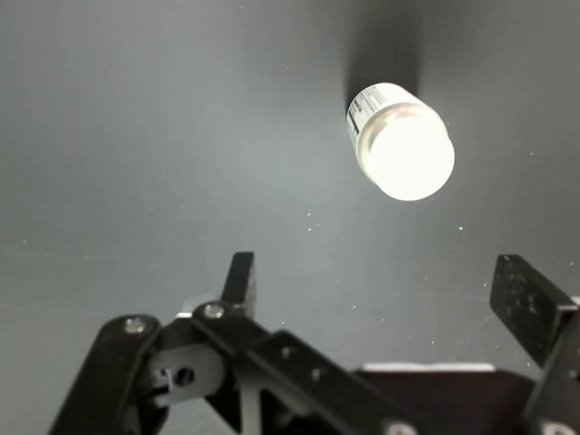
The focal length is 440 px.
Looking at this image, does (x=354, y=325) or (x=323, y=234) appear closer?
(x=323, y=234)

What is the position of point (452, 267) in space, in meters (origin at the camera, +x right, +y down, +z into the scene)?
(0.136, 0.042, 0.370)

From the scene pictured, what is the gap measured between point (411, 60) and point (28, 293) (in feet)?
1.212

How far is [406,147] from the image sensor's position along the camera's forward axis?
0.224 m

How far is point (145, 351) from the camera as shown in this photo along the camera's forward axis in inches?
3.87

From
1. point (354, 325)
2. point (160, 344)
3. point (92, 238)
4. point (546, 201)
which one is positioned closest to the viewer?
point (160, 344)

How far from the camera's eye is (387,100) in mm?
252

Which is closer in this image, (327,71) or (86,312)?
(327,71)

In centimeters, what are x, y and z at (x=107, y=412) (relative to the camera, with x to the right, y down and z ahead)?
(-3.3, 3.6, 8.1)

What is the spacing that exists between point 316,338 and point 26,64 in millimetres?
314

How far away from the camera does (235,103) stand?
0.319m

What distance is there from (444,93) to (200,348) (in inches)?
10.63

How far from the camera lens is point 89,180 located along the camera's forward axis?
34.7 cm

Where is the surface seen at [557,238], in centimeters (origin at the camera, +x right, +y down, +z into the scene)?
(21.7, 1.7, 35.7)

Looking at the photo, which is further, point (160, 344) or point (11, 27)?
point (11, 27)

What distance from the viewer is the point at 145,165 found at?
34.1cm

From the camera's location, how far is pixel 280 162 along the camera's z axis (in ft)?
1.105

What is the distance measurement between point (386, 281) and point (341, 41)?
0.644 ft

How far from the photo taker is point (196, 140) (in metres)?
0.331

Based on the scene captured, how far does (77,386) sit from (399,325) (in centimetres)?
34.4

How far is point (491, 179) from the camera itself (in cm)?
33.9

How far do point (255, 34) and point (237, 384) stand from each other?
257 mm

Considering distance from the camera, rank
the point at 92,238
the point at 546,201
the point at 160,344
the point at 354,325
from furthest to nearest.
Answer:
the point at 354,325
the point at 92,238
the point at 546,201
the point at 160,344
